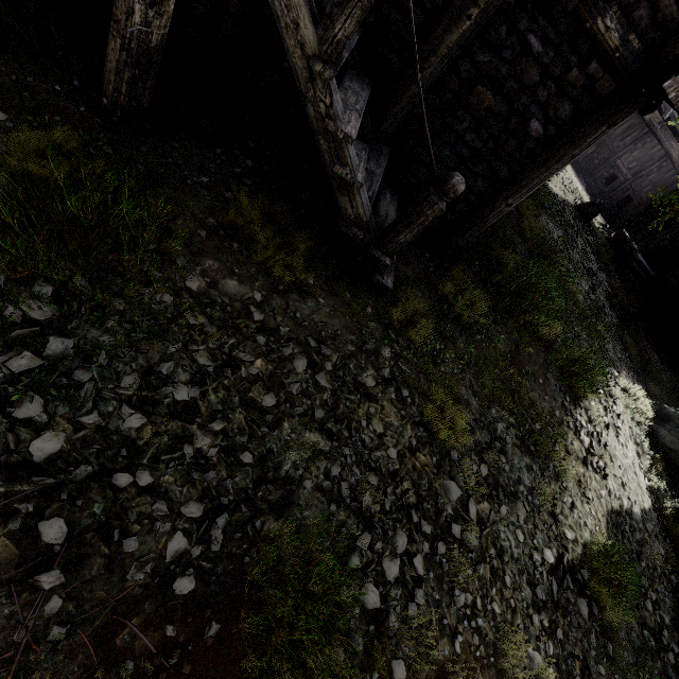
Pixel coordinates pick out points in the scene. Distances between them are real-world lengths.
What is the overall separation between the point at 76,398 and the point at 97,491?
672 millimetres

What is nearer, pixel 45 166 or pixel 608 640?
pixel 45 166

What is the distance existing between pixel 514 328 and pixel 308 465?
526cm

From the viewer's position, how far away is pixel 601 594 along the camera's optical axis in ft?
17.2

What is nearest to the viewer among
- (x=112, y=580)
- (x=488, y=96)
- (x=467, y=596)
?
(x=112, y=580)

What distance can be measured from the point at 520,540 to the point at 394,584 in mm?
2413

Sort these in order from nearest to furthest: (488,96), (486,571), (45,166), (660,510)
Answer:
(45,166) < (486,571) < (488,96) < (660,510)

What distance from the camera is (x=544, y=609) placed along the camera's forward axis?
14.4 feet

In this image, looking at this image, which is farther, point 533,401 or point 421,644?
point 533,401

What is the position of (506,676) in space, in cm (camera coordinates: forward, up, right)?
(362, -359, 178)

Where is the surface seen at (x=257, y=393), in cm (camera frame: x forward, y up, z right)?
(334, -53, -81)

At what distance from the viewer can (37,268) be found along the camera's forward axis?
2.59 meters

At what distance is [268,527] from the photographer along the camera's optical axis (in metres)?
2.87

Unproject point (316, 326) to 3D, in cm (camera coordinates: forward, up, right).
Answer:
(421, 16, -28)

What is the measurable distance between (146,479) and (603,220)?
1260 inches

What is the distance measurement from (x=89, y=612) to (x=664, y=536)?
35.2 feet

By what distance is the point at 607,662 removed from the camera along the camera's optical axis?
15.6ft

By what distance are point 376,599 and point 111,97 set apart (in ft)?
18.6

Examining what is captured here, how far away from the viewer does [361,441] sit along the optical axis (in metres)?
3.84

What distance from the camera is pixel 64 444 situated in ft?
7.63

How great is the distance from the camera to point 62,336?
252cm

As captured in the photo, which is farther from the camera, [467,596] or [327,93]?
[467,596]

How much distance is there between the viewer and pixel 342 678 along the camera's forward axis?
106 inches
